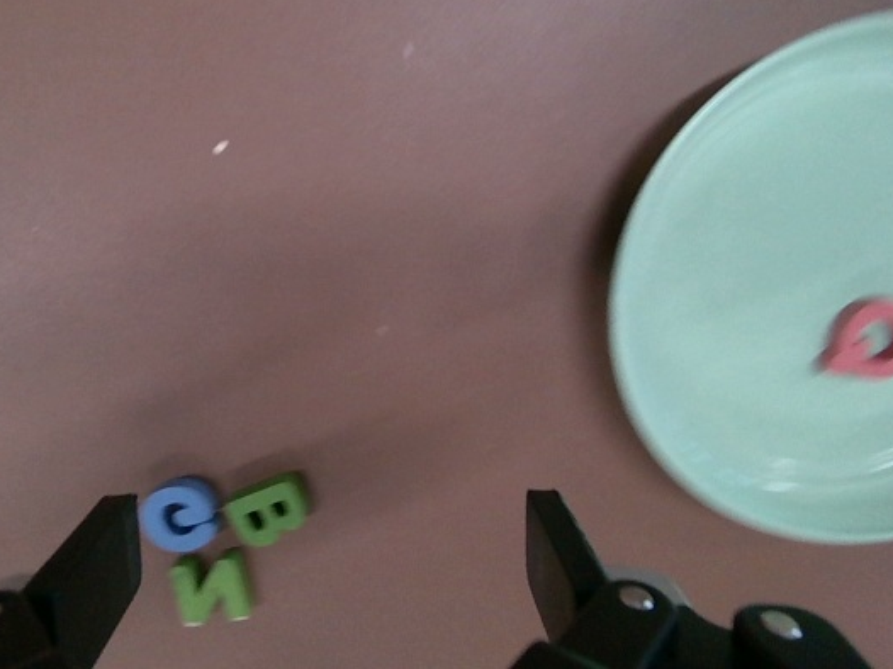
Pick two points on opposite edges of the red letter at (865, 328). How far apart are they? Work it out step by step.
Actual size ≈ 3.2 cm
Opposite edges: (865, 299), (865, 377)
Size in the image = 377 - 299 = 78 px
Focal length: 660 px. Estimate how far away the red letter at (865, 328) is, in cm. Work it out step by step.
Distance = focal length × actual size / size in the image = 660 × 3.2 / 78 = 27.1 cm
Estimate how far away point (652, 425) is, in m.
0.25
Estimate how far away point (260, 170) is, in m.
0.26
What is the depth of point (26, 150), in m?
0.26
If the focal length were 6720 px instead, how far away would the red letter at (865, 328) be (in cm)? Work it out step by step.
Distance = focal length × actual size / size in the image = 6720 × 3.2 / 78 = 275.7 cm
